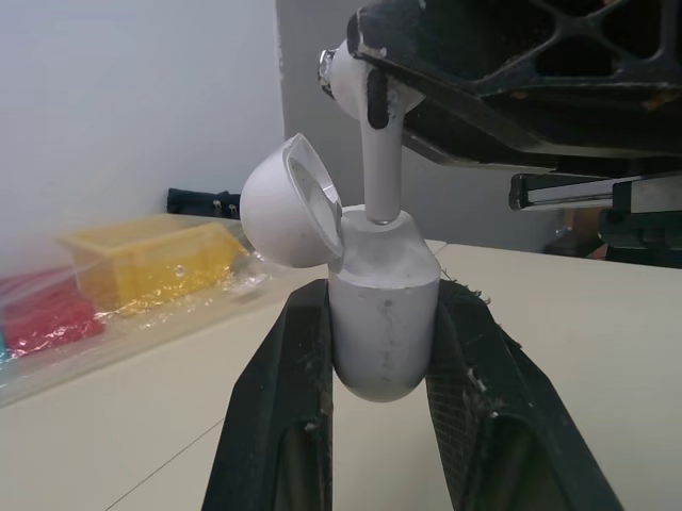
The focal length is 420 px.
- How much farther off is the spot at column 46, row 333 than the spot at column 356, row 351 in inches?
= 10.5
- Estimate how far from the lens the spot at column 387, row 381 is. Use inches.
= 3.0
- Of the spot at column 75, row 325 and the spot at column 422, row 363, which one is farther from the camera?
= spot at column 75, row 325
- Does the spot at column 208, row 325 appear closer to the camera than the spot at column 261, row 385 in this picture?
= no
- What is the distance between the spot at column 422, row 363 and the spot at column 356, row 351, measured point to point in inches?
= 0.5
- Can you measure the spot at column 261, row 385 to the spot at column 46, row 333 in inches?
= 14.6
